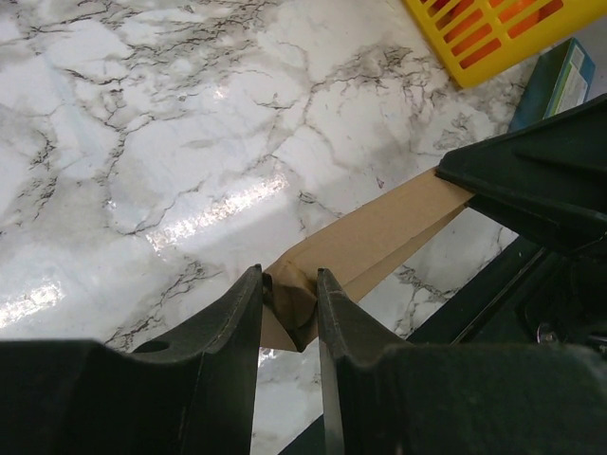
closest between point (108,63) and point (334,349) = point (334,349)
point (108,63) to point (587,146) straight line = 25.8 centimetres
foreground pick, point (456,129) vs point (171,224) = point (171,224)
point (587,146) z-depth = 16.9 centimetres
